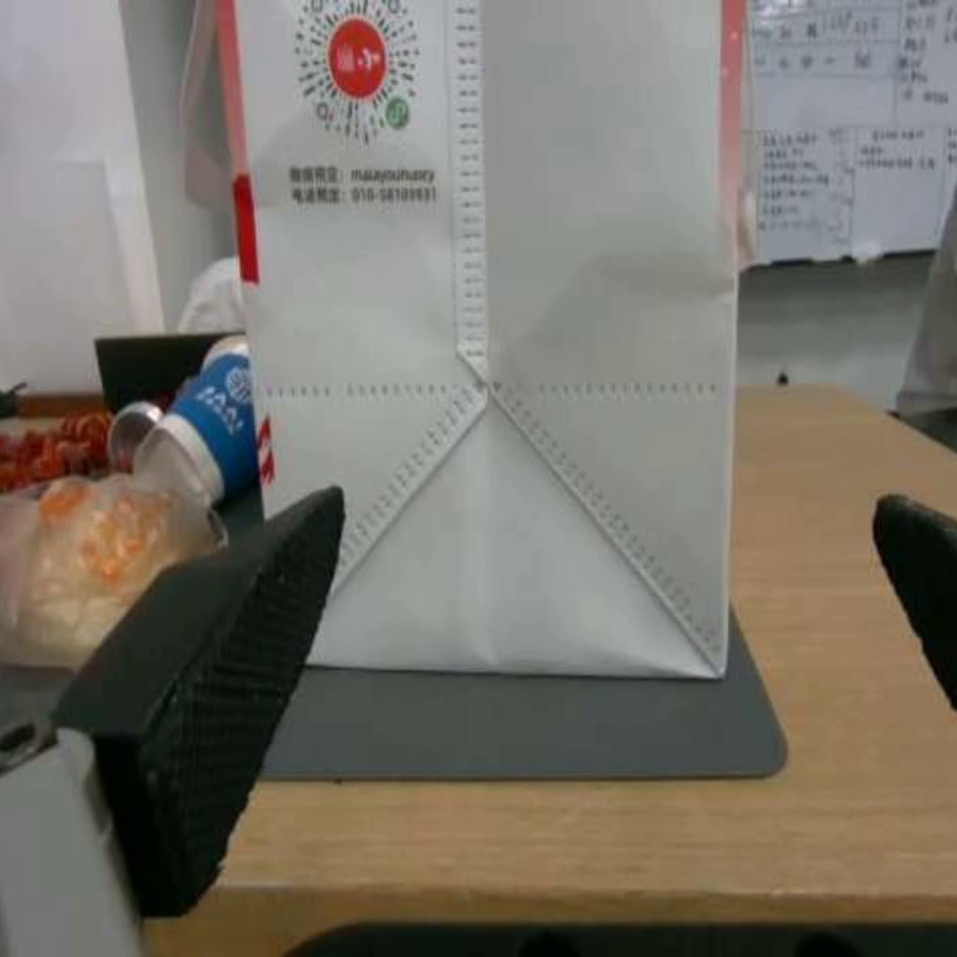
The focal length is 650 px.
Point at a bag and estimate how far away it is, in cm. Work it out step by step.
Pixel: (489, 190)
Opposite edges: (250, 338), (734, 338)
Size in pixels = 734 - 250 = 484 px
True size: about 18.9 cm
Depth = focal length * true size / size in pixels = 650 * 18.9 / 484 = 25.4 cm
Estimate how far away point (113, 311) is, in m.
0.786
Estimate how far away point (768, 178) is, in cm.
239.3
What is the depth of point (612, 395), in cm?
24.6
